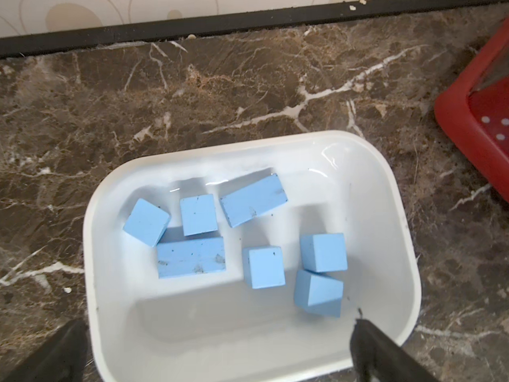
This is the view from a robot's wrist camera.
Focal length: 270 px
Were the light blue building block @ (319, 290) moved across to the gripper's other side, would it appear left of the gripper in the image? Return JSON.
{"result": "yes"}

Sideways bump of the light blue building block @ (319, 290) with the gripper: trailing edge is left or right, camera view? Return JSON.
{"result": "left"}

